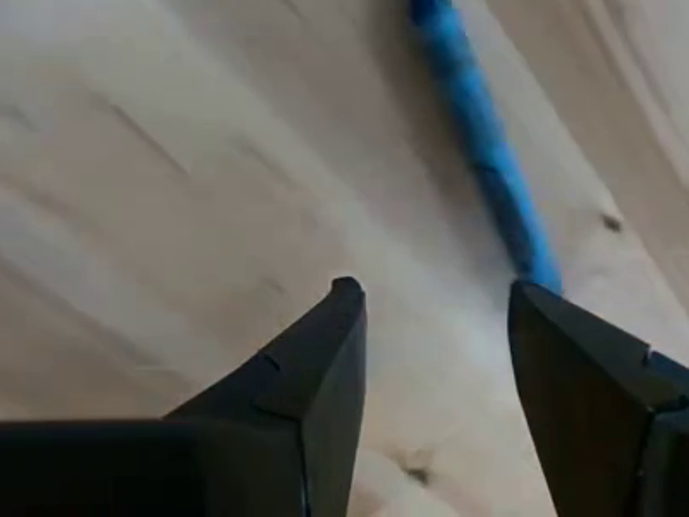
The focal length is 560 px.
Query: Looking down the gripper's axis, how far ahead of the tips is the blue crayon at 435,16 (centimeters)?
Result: 1.1 centimeters
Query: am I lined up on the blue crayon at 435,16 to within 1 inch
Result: no
